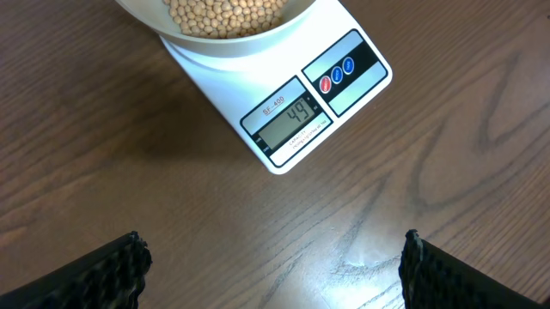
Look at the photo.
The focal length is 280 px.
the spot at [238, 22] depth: 226 millimeters
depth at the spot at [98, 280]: 75 millimeters
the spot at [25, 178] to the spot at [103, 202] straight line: 73 millimeters
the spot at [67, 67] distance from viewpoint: 260 millimeters
